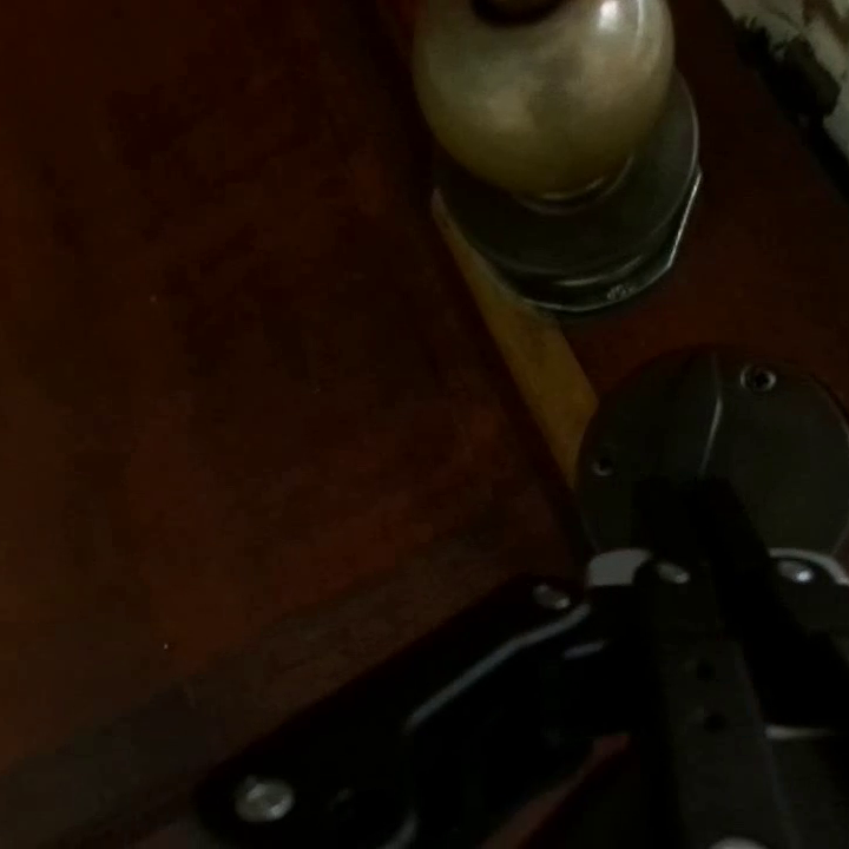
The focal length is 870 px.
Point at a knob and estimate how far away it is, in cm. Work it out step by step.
Position in the image: (540, 72)
Endpoints: (418, 99), (664, 99)
Size in pixels = 664 - 418 = 246 px
Physical size ≈ 5.0 cm
Depth = focal length × physical size / size in pixels = 870 × 5.0 / 246 = 17.7 cm
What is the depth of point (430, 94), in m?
0.174
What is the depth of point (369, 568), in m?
0.232
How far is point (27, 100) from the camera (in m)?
0.309
